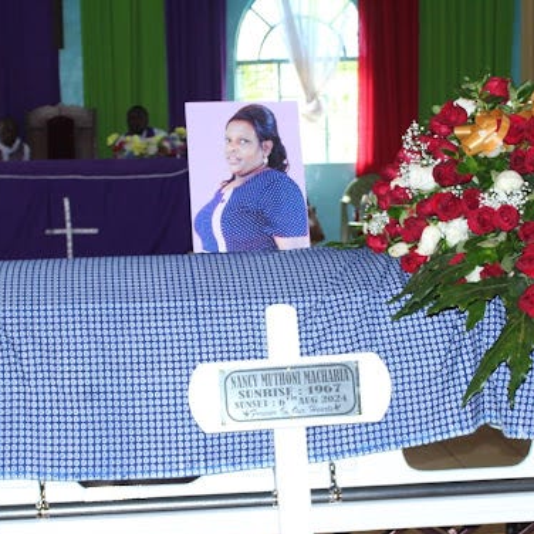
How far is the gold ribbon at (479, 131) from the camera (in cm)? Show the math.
Edge pixels: (454, 132), (508, 132)
Actual size ≈ 11.9 cm
Apparent size = 508 - 454 = 54 px
Focal length ≈ 1330 px
Depth = focal length × actual size / apparent size = 1330 × 11.9 / 54 = 293.1 cm
